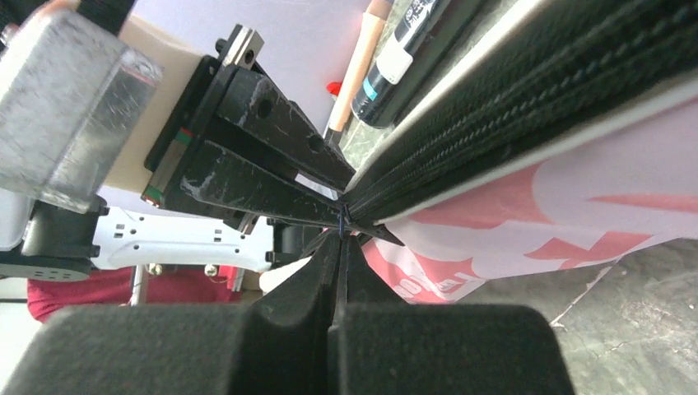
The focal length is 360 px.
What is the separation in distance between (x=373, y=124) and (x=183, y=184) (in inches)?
15.13

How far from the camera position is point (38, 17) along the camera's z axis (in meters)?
0.074

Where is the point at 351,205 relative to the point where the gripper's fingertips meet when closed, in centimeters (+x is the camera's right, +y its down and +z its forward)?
(0.4, -1.5, 0.2)

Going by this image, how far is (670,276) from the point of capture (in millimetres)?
209

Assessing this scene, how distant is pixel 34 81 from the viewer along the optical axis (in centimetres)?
7.5

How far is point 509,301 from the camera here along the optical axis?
1.002 ft

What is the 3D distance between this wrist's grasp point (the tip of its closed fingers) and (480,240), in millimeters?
59

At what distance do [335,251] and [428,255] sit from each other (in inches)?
2.80

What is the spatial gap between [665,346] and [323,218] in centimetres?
21.3

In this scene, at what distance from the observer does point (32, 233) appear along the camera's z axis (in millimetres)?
356

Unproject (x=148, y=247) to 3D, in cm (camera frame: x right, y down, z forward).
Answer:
(-23.1, 5.8, 39.7)

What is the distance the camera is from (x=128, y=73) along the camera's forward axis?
83 mm

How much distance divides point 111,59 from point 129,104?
0.035 ft

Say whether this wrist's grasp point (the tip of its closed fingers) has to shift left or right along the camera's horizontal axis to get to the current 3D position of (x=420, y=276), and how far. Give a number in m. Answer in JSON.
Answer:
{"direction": "right", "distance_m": 0.047}

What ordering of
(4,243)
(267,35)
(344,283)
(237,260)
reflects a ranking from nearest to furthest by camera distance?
(344,283)
(4,243)
(237,260)
(267,35)

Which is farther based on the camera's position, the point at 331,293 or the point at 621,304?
the point at 621,304

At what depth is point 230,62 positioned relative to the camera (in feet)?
0.468

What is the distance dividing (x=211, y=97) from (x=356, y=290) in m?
0.094

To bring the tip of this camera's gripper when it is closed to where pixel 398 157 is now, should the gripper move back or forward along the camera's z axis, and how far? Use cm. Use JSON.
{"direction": "back", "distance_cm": 4.5}

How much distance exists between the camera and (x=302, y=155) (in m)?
0.161

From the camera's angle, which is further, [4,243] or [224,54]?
[4,243]

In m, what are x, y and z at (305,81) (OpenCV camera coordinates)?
(-0.093, -0.214, 0.669)

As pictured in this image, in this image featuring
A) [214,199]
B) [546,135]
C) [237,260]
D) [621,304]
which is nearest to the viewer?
[546,135]

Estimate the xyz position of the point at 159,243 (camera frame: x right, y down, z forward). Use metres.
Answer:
(-0.222, 0.054, 0.402)

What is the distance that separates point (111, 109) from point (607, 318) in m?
0.290

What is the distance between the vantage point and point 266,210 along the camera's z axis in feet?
0.512
